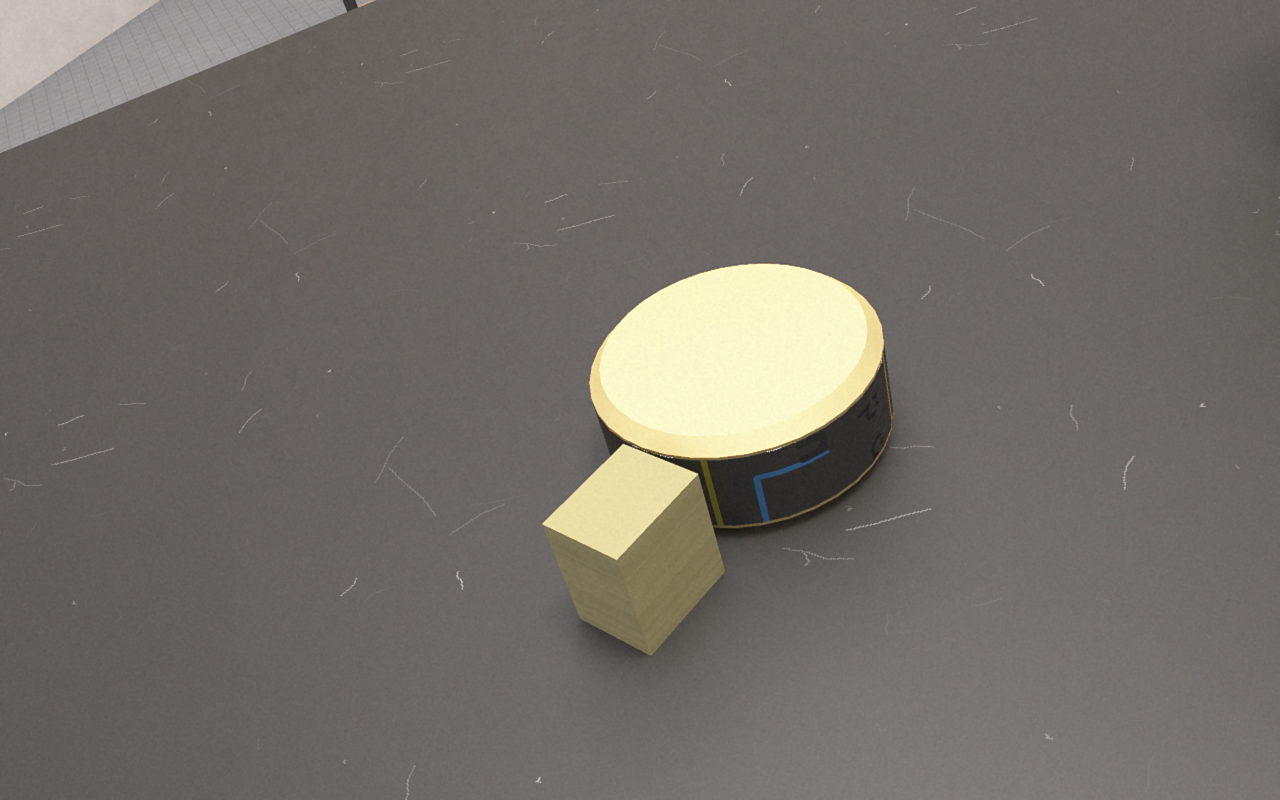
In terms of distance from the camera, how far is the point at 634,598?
0.31 metres

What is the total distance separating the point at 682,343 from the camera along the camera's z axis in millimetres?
364

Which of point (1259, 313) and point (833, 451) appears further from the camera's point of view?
point (1259, 313)

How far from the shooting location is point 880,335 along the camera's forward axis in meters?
0.35

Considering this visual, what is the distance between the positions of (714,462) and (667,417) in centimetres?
1.9

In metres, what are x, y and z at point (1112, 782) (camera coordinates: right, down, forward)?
(0.101, 0.082, 0.270)

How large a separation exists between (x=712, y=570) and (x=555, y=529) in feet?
0.16

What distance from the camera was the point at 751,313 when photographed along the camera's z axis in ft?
1.20

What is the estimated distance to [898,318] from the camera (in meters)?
0.41

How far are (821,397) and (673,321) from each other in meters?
0.06

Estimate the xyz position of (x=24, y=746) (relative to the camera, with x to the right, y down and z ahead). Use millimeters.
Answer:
(-172, 97, 351)

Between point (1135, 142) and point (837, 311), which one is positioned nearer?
point (837, 311)

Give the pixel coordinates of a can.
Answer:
(750, 388)

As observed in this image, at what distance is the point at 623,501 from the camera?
0.32 m

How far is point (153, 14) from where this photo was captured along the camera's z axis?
2.85m

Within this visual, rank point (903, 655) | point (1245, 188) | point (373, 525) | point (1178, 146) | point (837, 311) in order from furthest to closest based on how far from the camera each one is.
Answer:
1. point (1178, 146)
2. point (1245, 188)
3. point (373, 525)
4. point (837, 311)
5. point (903, 655)

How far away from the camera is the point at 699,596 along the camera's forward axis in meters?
0.33

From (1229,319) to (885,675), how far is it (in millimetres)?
160
